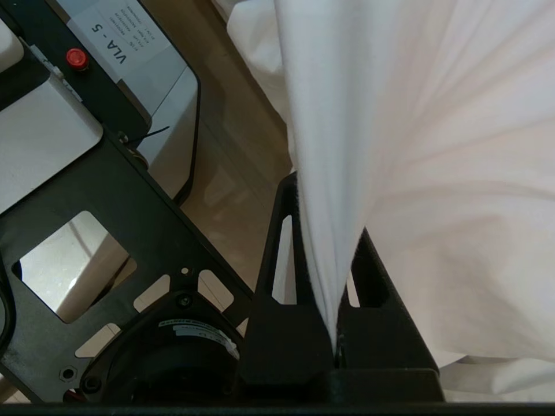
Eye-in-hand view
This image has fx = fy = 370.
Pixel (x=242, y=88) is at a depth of 83.0 cm.
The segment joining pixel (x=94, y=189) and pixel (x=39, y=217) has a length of 4.0 cm.
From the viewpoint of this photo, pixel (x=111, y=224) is 26.3 cm away.
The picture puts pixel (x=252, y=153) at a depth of 83.7 cm.
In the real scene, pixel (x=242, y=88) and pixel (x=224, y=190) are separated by 23.2 cm, point to point.
